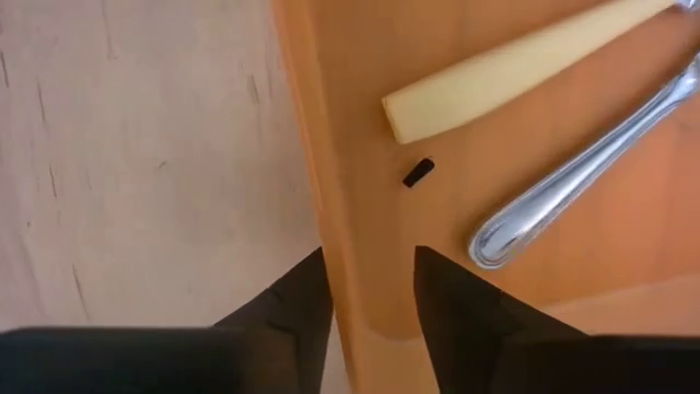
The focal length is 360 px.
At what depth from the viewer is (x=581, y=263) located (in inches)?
5.91

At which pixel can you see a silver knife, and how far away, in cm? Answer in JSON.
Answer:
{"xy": [569, 187], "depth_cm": 13.7}

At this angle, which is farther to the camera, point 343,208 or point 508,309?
point 343,208

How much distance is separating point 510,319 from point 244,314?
47 millimetres

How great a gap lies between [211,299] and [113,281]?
36mm

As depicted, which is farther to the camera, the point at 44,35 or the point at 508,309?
the point at 44,35

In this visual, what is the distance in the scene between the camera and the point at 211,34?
0.383 feet

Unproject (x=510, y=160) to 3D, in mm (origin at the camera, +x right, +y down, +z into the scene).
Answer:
(63, -15, 135)

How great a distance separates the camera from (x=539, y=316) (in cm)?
6.3

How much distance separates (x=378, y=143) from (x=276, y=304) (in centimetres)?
7.7

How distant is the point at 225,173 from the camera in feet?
0.418

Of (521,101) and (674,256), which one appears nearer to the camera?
(521,101)

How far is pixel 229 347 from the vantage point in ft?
0.113

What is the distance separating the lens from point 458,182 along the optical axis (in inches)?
5.30

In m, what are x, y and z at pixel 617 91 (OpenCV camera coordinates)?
(0.103, -0.041, 0.133)

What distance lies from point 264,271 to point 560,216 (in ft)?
0.396

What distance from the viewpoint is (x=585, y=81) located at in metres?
0.131

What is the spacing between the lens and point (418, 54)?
0.122 meters
